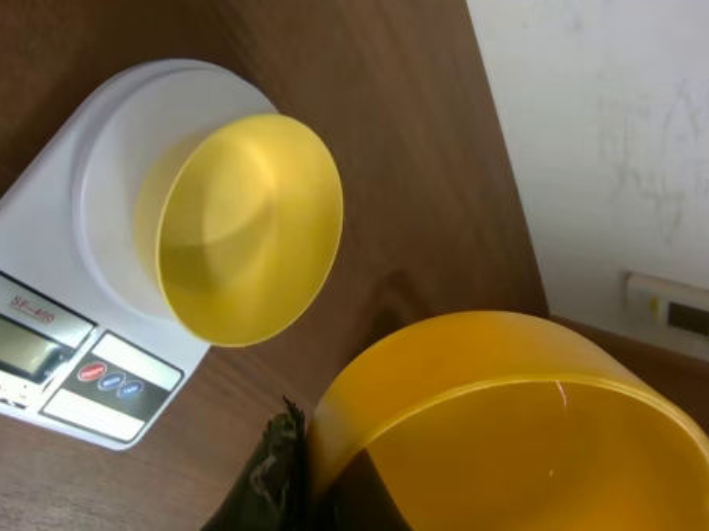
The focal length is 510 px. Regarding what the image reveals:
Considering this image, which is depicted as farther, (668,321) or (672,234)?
(668,321)

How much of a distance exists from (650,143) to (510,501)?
529 mm

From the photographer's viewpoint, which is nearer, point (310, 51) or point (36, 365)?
point (36, 365)

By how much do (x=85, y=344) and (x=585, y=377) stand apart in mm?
260

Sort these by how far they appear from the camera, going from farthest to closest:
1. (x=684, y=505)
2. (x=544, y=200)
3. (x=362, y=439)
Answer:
1. (x=544, y=200)
2. (x=684, y=505)
3. (x=362, y=439)

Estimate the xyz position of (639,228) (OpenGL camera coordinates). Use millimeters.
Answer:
(355, 46, -659)

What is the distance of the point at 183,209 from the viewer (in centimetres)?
26.7

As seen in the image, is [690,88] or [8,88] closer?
[8,88]

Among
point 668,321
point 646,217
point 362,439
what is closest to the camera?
point 362,439

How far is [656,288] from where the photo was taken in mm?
745

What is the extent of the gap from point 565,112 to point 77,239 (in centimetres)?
50.3

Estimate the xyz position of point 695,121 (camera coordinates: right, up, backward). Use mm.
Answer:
(316, 134, -491)

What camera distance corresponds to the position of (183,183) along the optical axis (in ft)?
0.859

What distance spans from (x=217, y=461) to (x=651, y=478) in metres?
0.356

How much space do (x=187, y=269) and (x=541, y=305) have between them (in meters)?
0.797

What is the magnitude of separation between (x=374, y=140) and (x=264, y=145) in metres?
0.187

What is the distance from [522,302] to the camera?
2.812 feet

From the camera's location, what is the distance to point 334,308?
46.3 cm

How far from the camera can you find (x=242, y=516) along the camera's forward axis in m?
0.059

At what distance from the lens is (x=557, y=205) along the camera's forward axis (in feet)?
2.295

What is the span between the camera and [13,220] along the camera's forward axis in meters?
0.220

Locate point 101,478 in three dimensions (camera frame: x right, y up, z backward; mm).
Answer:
(-164, -138, -319)

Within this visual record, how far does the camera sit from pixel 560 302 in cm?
93.4
